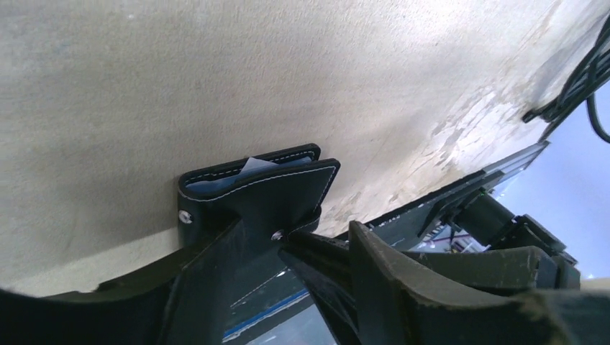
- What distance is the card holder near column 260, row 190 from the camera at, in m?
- 0.139m.
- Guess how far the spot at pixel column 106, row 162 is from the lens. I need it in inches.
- 3.9in.
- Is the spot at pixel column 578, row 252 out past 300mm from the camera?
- Yes.
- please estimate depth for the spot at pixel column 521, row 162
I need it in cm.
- 57.7cm.
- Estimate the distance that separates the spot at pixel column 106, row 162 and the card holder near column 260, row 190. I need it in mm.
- 60mm.
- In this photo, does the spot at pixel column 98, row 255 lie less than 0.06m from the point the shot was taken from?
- No.
